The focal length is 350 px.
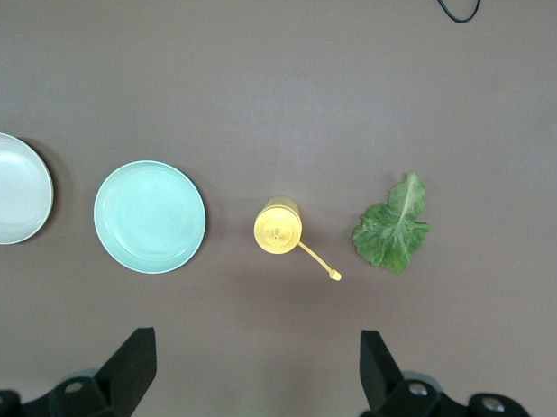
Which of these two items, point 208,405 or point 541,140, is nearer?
point 541,140

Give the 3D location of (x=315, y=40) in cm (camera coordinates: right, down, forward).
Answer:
(6.2, -27.9, 57.7)

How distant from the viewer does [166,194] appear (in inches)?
24.29

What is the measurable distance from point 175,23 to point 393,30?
0.363m

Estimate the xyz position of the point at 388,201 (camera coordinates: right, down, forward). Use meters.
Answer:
(0.189, -0.012, 0.599)

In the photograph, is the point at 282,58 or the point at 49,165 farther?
the point at 49,165

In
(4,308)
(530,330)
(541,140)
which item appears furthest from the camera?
(4,308)

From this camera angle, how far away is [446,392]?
2.083 feet

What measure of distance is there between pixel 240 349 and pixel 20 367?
44.0 centimetres

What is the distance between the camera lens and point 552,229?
587 millimetres

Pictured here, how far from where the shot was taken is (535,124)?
569mm

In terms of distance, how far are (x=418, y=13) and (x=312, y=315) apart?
545 mm

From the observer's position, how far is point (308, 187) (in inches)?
23.87

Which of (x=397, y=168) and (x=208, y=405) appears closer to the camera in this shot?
(x=397, y=168)

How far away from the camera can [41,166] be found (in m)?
0.616

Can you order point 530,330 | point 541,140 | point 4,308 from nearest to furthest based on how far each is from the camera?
1. point 541,140
2. point 530,330
3. point 4,308

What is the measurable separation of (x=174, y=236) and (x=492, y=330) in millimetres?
598

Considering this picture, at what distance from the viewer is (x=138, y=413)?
68.2 cm

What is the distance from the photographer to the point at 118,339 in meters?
0.665

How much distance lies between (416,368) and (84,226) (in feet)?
2.189

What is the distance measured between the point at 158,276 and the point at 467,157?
0.586m

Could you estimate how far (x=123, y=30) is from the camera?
59.6 centimetres

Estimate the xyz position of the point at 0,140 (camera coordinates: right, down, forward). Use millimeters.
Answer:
(-487, -118, 615)
